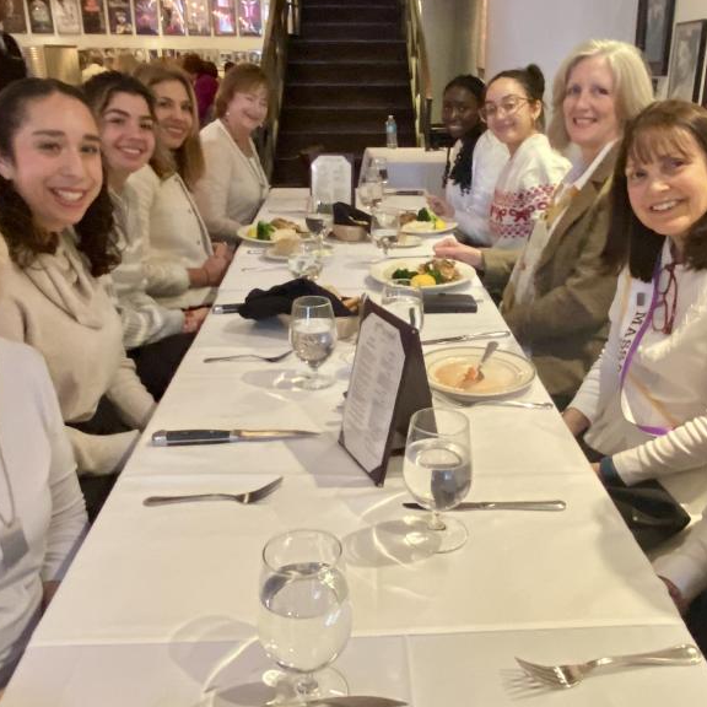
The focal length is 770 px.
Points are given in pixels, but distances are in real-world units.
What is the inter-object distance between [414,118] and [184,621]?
6.69 meters

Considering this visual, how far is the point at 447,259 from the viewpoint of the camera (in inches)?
99.8

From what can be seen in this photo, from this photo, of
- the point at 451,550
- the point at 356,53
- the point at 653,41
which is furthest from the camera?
the point at 356,53

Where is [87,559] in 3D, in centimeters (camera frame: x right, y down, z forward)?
(-35, 27, 104)

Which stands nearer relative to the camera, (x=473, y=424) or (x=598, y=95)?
(x=473, y=424)

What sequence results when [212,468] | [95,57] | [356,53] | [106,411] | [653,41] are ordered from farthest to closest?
[95,57]
[356,53]
[653,41]
[106,411]
[212,468]

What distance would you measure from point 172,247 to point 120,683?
2.32 m

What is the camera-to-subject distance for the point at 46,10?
391 inches

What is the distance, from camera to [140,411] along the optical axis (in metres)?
2.01

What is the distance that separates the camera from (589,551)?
1033 mm

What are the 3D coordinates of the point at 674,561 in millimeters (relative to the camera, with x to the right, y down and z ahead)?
(553, 359, 1306)

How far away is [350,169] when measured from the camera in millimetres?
3356

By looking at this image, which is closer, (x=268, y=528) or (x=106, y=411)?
(x=268, y=528)

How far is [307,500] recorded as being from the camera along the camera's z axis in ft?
3.87

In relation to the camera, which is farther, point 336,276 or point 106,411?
point 336,276

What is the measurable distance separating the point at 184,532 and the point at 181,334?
1642 millimetres

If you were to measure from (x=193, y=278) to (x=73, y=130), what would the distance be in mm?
1189

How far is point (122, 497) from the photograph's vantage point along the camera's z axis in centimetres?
119

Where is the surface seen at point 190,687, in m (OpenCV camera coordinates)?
(-0.17, 0.35, 0.82)

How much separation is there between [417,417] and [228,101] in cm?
315

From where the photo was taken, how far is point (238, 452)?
1.33 m

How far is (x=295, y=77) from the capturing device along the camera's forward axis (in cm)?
743

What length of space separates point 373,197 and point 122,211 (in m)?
1.07
